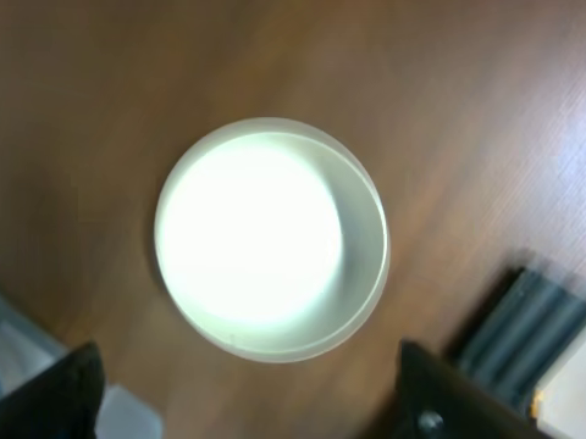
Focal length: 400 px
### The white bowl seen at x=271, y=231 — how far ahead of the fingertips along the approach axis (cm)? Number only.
27.2

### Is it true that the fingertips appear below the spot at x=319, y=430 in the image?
no

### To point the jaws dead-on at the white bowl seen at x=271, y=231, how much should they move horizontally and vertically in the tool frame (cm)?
right by 2.7, down by 10.0

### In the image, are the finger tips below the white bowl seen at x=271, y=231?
yes

